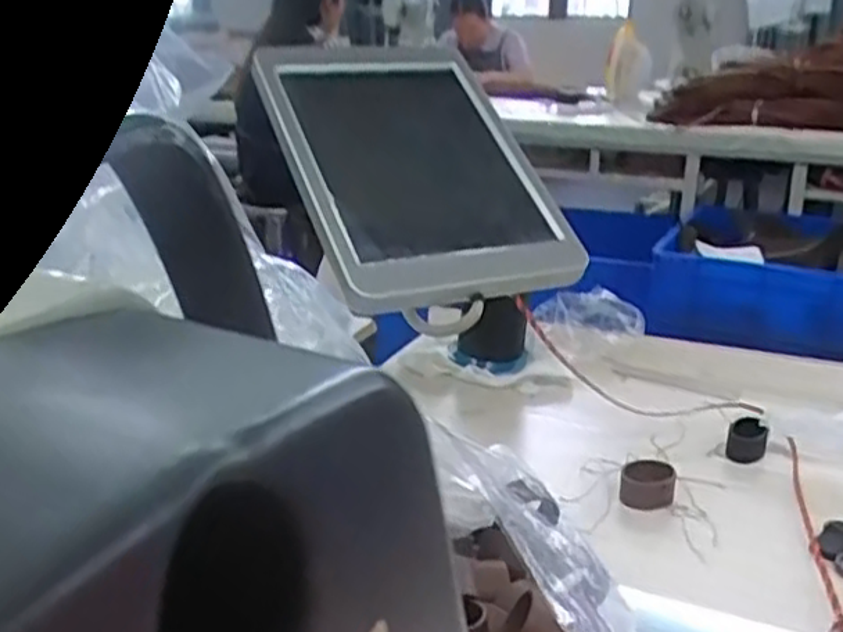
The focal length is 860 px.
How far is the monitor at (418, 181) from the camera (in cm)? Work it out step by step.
Edge pixels: (256, 54), (580, 277)
Real span ≈ 23.4 cm
Apparent span = √((580 - 256)² + (277 - 54)²) = 393 px
Depth = focal length × real span / apparent span = 860 × 23.4 / 393 = 51.2 cm
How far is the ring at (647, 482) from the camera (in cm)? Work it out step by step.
Edge pixels: (620, 485), (675, 485)
Real span ≈ 3.4 cm
Apparent span = 675 - 620 = 55 px
Depth = focal length × real span / apparent span = 860 × 3.4 / 55 = 53.2 cm
